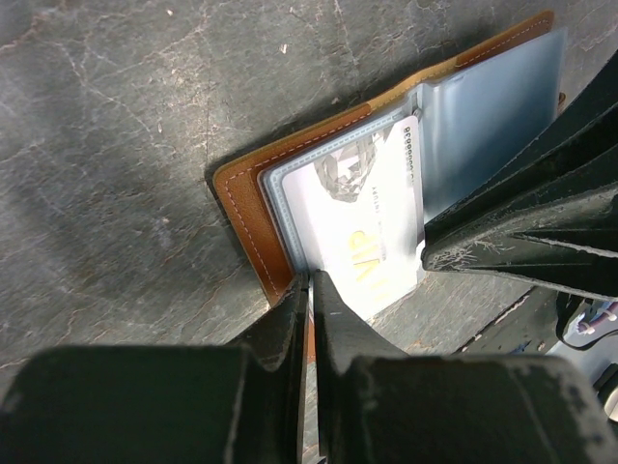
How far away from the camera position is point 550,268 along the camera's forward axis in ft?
0.520

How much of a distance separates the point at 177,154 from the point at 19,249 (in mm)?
47

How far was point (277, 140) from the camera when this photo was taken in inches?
4.90

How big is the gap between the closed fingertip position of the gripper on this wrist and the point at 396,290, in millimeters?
50

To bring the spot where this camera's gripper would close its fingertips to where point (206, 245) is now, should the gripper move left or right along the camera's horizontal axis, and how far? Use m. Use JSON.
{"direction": "left", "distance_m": 0.034}

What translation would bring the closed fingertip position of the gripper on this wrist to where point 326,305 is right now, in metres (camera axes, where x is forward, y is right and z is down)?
(-0.043, 0.005, 0.001)

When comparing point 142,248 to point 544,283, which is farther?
point 544,283

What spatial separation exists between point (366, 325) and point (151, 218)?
7.0 cm

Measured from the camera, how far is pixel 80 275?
108 millimetres

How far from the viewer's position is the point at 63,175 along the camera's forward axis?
96mm

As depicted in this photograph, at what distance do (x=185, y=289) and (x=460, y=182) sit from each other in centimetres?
12.5

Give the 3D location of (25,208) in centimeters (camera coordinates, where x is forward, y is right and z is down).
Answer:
(9.4, -7.3, -0.6)

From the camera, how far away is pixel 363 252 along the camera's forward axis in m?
0.154

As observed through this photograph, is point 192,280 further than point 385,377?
Yes

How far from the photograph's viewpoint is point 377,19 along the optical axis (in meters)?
0.129

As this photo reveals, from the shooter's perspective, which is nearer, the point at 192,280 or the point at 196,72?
the point at 196,72

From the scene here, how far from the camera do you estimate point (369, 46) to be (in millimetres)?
132

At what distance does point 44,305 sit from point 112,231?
0.091 ft

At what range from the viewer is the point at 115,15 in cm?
8.9

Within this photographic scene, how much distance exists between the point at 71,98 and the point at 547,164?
15.3cm

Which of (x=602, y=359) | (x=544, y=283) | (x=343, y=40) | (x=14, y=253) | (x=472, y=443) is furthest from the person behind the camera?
(x=602, y=359)

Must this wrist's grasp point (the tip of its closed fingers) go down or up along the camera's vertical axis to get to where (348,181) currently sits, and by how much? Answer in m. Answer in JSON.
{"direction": "up", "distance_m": 0.038}

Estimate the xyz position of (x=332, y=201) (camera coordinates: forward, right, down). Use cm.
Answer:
(13.3, 0.6, -1.1)

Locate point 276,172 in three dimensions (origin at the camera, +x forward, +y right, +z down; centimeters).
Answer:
(11.8, -1.2, -1.9)

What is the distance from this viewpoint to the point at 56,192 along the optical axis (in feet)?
0.317

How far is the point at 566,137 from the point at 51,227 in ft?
0.556

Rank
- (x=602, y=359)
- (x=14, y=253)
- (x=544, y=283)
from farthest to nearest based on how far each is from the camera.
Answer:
(x=602, y=359), (x=544, y=283), (x=14, y=253)
